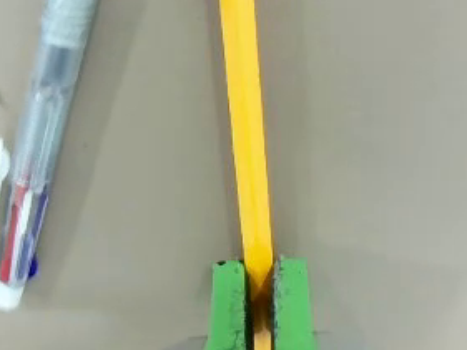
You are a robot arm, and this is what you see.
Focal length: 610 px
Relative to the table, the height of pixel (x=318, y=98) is 0.0 cm.
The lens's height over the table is 12.9 cm.
